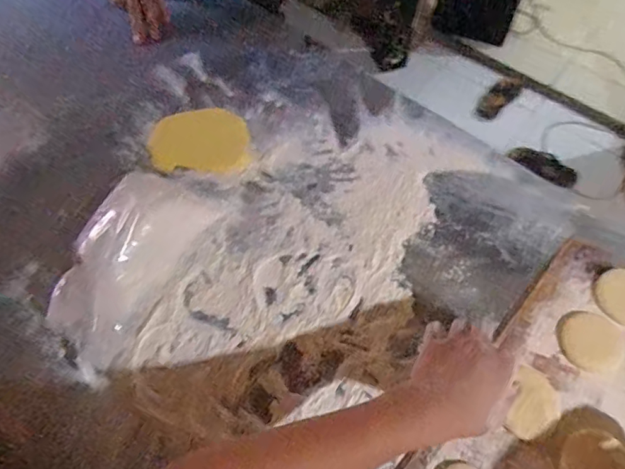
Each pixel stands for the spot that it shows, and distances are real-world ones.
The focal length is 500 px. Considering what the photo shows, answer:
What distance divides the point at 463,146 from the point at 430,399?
0.393 metres

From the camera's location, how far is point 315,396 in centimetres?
51.7

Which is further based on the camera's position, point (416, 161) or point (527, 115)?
point (527, 115)

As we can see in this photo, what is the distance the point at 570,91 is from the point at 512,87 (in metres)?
0.234

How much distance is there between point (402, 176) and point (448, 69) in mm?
1572

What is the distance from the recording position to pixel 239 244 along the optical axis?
1.998 ft

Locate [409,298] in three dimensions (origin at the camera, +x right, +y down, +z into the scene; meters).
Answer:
(0.113, 0.074, 0.574)

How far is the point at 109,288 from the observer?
0.532 meters

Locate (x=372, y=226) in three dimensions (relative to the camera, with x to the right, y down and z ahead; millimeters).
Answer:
(74, -10, 619)

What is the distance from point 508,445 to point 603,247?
278mm

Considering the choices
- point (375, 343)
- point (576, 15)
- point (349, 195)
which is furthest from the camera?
point (576, 15)

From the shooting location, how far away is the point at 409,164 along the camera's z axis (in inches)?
26.15

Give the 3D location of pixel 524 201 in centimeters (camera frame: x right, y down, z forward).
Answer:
(27.2, -4.2, 63.3)

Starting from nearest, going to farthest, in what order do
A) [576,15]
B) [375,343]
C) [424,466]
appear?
1. [424,466]
2. [375,343]
3. [576,15]

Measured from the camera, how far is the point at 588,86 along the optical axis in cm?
200.3

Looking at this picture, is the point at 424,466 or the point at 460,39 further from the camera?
the point at 460,39

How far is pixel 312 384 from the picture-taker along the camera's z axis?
1.719 ft

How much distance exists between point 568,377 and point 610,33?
7.737ft

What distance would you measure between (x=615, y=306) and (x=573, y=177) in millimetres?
1401

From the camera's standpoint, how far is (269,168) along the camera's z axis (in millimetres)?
662

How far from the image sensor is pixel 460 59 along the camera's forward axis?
6.890ft

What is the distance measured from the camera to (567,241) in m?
0.606
